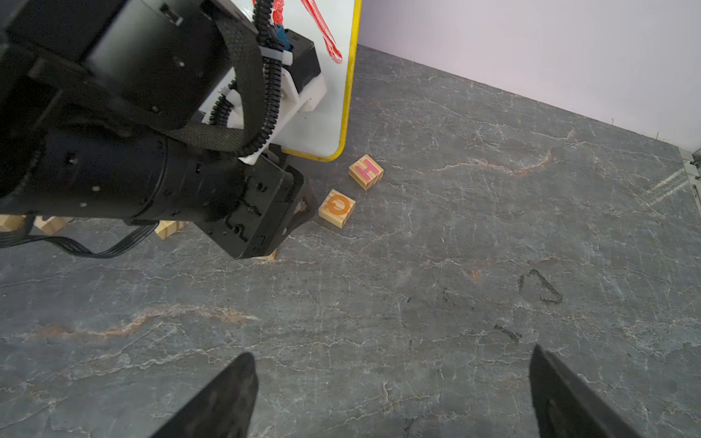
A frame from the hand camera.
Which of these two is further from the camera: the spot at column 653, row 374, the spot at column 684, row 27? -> the spot at column 684, row 27
